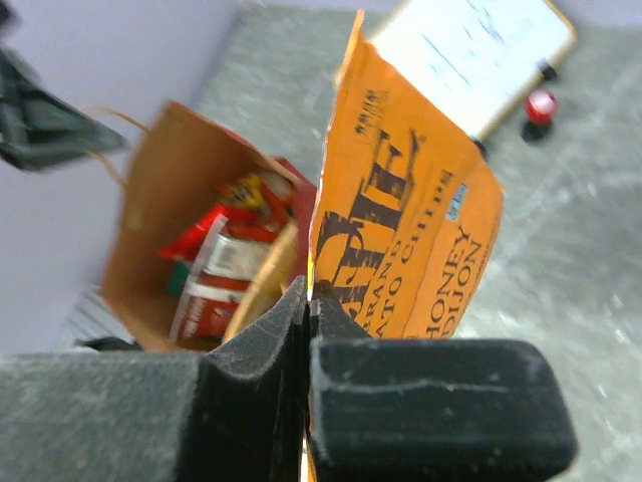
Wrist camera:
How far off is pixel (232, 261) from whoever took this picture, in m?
0.517 m
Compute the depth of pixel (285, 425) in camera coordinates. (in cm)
6.1 cm
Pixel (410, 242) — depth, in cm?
18.6 cm
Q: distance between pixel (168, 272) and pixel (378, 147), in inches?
20.7 in
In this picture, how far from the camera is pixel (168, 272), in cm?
59.7 cm
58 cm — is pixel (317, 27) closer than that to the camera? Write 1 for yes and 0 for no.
0
